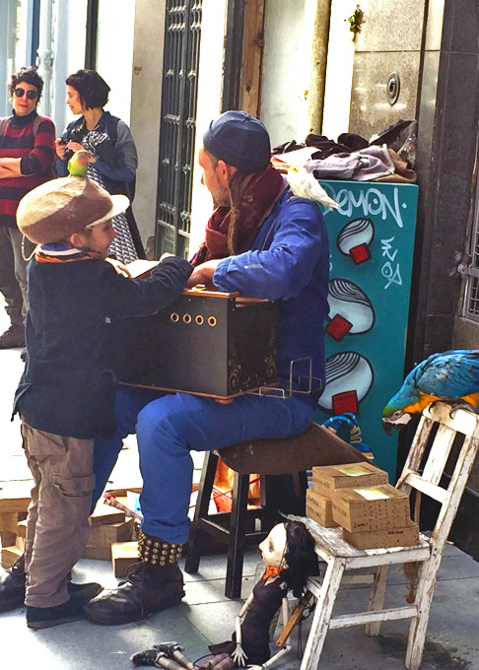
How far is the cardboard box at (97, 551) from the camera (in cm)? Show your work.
Edges: (83, 553), (111, 554)
True span ≈ 11.3 cm
Span in the image = √((111 − 83)² + (554 − 553)²) = 28 px
Focal length ≈ 1110 px
Depth = focal length × true span ÷ span in the image = 1110 × 11.3 ÷ 28 = 448.0 cm
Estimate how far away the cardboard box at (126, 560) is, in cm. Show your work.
Edges: (123, 542), (123, 578)
True span ≈ 14.1 cm
Span in the image = 578 − 542 = 36 px
Depth = focal length × true span ÷ span in the image = 1110 × 14.1 ÷ 36 = 434.8 cm
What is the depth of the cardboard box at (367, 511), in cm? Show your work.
Edges: (332, 513), (409, 505)
True span ≈ 25.0 cm
Span in the image = √((409 − 332)² + (513 − 505)²) = 77 px
Depth = focal length × true span ÷ span in the image = 1110 × 25.0 ÷ 77 = 360.4 cm
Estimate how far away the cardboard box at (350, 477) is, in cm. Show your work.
Edges: (312, 483), (387, 474)
True span ≈ 25.9 cm
Span in the image = √((387 − 312)² + (483 − 474)²) = 76 px
Depth = focal length × true span ÷ span in the image = 1110 × 25.9 ÷ 76 = 378.3 cm
